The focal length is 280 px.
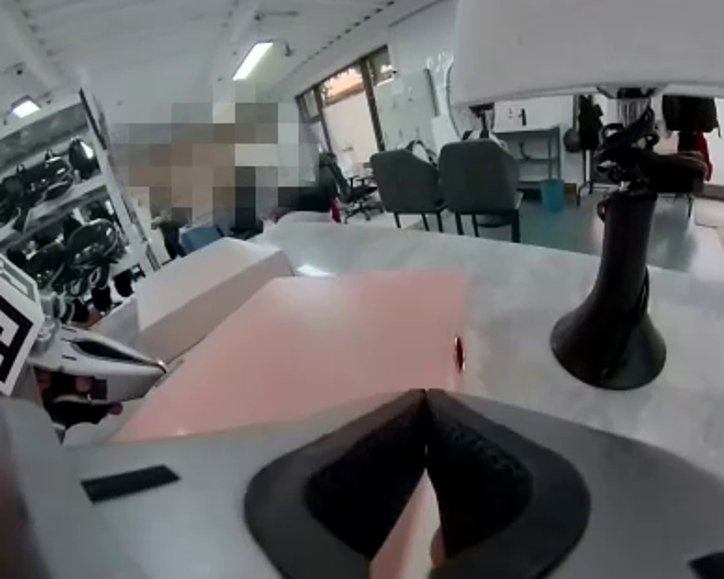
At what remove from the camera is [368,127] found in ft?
14.589

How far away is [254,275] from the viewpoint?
0.443 m

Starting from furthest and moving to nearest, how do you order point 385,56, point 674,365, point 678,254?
point 385,56 → point 678,254 → point 674,365

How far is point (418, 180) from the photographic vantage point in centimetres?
149.0

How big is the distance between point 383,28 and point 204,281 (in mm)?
4216

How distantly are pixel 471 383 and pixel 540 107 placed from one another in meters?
3.052

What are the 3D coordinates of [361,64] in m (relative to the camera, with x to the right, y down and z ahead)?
(-0.188, -3.611, 3.779)

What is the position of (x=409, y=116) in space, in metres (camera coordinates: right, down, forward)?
(0.495, -2.048, 2.936)

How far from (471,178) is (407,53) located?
9.627 ft

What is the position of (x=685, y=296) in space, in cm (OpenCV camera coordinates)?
(32.4, 2.1, 17.2)

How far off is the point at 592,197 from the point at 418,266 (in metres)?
2.868

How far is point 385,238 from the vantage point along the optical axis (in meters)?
0.549

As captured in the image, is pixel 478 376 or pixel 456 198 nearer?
pixel 478 376

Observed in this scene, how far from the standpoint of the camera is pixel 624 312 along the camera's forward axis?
147mm

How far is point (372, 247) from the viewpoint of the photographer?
20.72 inches

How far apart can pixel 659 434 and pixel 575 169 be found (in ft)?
9.885

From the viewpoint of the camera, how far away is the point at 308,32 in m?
3.015

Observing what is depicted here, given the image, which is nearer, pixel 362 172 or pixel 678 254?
pixel 678 254

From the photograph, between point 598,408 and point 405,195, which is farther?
point 405,195

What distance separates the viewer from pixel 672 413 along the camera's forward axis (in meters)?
0.115

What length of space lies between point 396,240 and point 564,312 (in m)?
0.340

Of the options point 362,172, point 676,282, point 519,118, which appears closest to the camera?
point 676,282

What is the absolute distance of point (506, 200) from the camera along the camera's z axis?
1238mm
